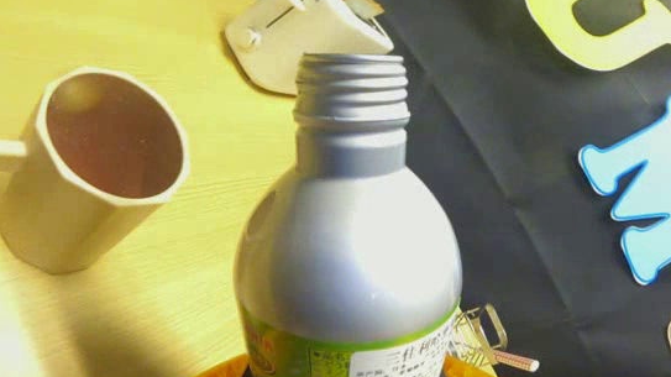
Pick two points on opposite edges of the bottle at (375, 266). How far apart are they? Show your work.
Actual size ~ 5.6 cm
Edges: (237, 294), (459, 250)
Size in the image = sqrt((459 - 237)**2 + (294 - 250)**2) = 226 px
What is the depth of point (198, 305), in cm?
27.6
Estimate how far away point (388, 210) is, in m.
0.090
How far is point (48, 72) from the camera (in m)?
0.281
